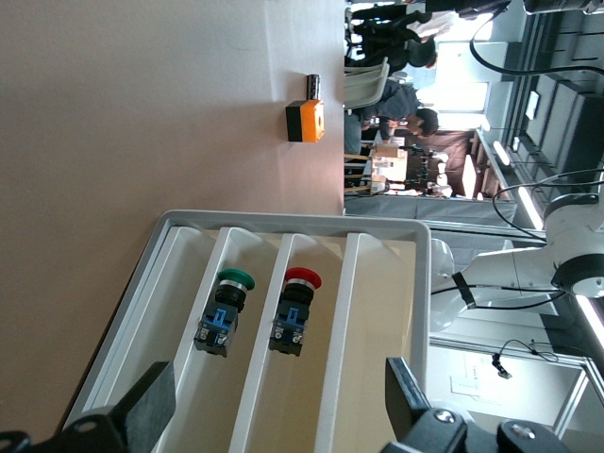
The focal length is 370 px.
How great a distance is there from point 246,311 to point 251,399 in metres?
0.092

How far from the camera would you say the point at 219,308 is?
337mm

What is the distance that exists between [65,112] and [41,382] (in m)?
0.214

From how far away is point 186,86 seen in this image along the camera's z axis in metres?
0.437

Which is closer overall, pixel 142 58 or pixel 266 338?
pixel 266 338

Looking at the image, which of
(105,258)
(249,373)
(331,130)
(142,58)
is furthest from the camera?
(331,130)

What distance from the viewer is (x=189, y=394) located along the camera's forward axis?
0.321m

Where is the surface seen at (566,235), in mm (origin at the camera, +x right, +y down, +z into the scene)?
(486, 9, 673)

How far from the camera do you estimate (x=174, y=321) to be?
0.372 m

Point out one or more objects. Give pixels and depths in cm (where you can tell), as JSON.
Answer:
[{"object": "green-capped button", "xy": [226, 310], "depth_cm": 33.7}, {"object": "drawer", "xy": [326, 311]}, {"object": "orange box", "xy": [306, 121], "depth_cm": 79.6}]

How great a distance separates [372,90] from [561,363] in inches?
61.21

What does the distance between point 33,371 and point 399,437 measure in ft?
0.951

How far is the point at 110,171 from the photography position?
1.101 ft

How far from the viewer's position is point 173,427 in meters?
0.314

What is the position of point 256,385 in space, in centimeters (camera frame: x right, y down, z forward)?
(-4.0, 12.8, 30.1)

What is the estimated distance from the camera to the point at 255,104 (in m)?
0.633

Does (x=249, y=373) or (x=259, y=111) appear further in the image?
(x=259, y=111)

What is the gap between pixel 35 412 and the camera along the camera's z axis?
0.930 ft
